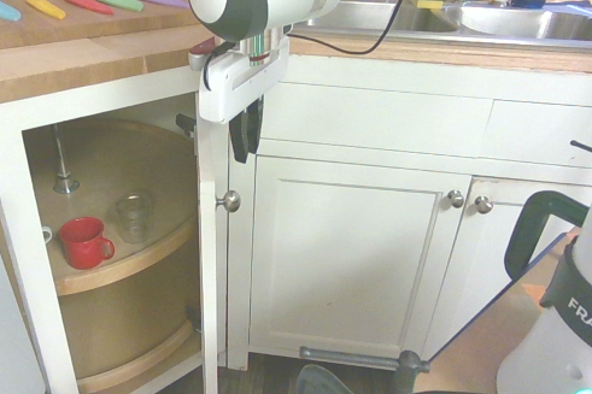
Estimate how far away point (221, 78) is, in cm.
56.1
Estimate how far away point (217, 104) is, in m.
0.571
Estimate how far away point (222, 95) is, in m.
0.571
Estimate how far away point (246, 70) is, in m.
0.616
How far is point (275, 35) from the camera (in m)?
0.601
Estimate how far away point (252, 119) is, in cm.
69.6
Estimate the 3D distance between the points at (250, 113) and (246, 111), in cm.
3.9
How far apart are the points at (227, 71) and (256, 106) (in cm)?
12.5
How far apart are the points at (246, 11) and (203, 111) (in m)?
0.178
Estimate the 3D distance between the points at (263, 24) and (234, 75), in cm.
13.2
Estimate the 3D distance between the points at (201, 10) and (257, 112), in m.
0.252
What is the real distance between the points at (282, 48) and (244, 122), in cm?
12.8
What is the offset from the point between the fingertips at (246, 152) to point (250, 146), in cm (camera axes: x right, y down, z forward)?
0.6, -0.9, 0.8
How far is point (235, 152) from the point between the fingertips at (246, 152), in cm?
2.5
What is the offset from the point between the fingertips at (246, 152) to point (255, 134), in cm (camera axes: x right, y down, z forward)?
1.3, -2.7, -0.8
